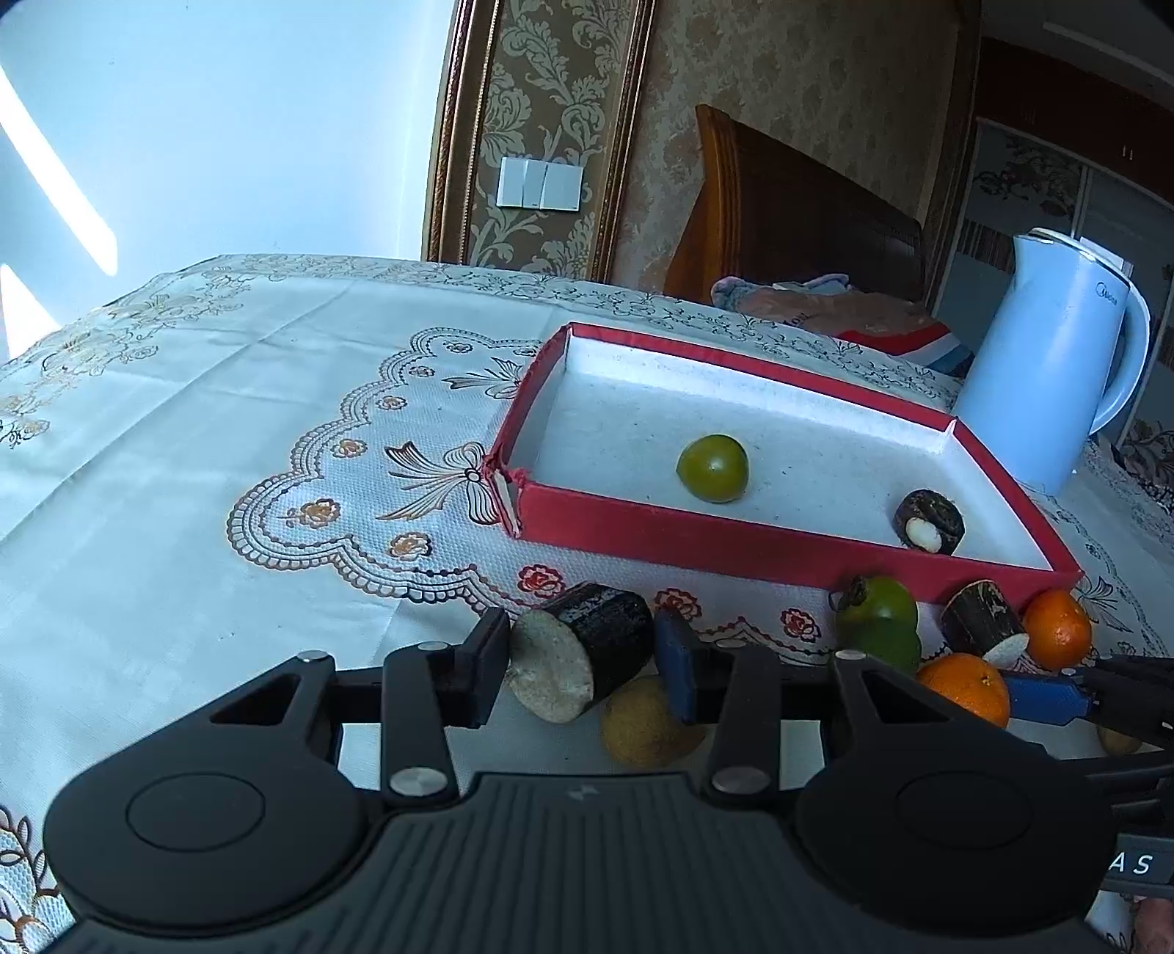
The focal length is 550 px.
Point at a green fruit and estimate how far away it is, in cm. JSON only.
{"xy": [711, 468], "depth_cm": 25.0}
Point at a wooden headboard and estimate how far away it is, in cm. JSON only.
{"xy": [772, 213], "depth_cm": 122.1}
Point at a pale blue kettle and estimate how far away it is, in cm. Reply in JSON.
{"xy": [1033, 398], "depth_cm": 36.2}
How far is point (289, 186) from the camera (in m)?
0.659
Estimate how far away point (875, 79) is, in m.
1.374
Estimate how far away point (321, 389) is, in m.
0.301
